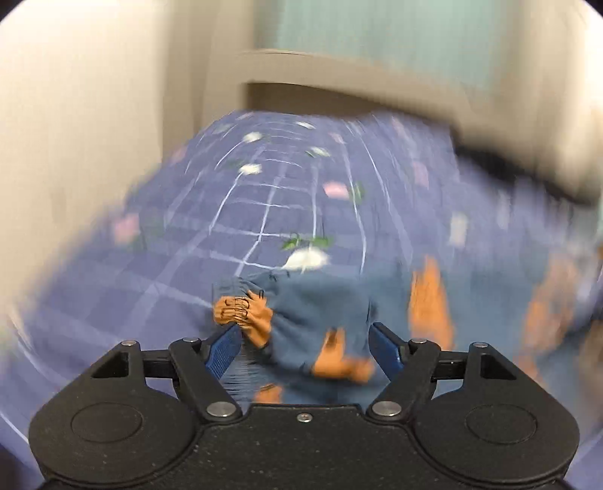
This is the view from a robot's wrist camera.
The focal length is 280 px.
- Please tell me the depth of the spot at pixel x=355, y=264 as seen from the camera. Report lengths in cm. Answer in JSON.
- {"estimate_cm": 32.1}
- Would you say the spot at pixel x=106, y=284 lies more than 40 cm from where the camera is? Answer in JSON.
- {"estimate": false}
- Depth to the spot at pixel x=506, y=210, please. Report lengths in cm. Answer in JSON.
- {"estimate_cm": 54.4}
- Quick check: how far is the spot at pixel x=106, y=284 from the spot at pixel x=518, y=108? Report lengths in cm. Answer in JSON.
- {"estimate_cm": 224.9}
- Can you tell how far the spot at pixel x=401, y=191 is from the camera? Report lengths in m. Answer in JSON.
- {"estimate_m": 0.524}
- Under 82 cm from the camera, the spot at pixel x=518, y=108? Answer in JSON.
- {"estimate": false}
